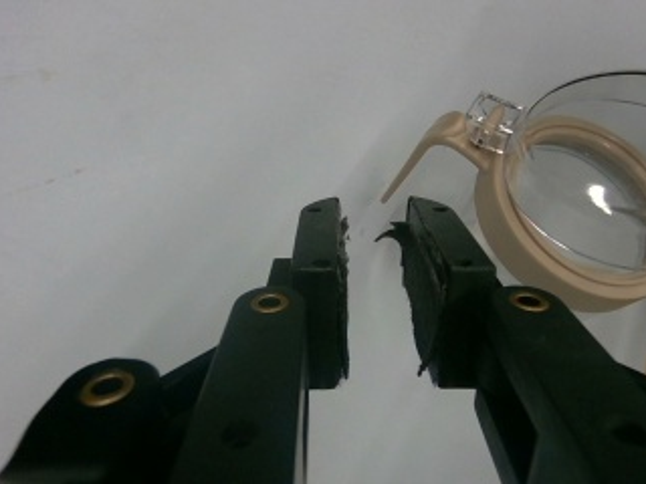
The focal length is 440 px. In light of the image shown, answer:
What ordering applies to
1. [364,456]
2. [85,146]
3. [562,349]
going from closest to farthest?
[562,349]
[364,456]
[85,146]

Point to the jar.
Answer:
(570, 263)

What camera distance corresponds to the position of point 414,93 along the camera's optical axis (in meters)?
0.302

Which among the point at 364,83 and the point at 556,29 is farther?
the point at 556,29

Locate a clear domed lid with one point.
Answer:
[638,168]

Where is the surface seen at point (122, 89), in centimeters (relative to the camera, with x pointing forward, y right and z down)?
(26.2, -11.8, -9.0)

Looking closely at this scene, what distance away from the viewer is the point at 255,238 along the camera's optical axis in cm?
23.4

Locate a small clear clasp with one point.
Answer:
(495,119)

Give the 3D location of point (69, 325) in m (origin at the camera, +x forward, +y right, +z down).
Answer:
(0.201, -0.113, 0.038)

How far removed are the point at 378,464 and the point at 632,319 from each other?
17.8 centimetres

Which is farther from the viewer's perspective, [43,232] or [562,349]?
[43,232]

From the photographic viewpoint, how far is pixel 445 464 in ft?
0.657

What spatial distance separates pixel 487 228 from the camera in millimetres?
161

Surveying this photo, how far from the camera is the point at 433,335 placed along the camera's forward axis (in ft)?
0.281

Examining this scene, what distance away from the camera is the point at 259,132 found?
0.869ft

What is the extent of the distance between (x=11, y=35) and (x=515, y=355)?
32.6 centimetres

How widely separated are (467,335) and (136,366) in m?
0.058

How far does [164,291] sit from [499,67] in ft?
0.947

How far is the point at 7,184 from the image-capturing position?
0.225 metres

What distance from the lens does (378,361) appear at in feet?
0.710
